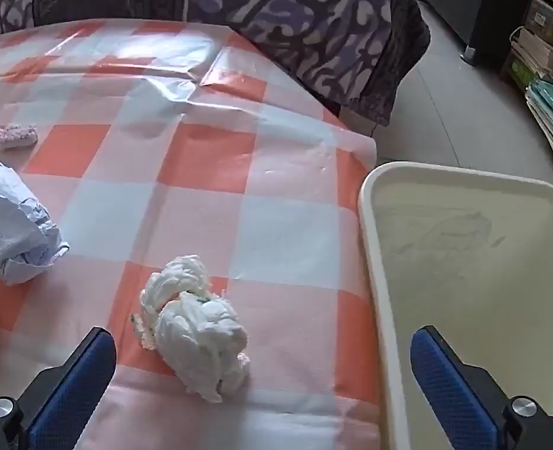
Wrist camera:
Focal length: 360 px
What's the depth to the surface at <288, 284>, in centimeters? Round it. 18 cm
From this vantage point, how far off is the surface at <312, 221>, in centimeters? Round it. 21 cm
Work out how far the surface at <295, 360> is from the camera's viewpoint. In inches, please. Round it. 6 in
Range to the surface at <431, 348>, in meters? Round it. 0.09 m
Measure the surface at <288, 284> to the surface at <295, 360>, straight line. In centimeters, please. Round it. 4 cm
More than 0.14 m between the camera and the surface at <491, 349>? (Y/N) Y
